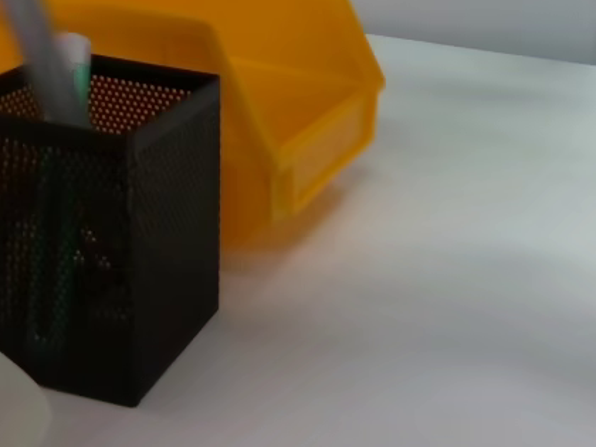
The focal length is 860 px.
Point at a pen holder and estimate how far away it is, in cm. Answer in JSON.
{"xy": [98, 222], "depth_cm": 29.5}
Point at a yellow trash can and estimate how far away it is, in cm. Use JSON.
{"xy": [284, 39], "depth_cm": 51.0}
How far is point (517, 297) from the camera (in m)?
0.412
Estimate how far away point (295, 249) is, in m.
0.439
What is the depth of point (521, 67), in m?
0.767
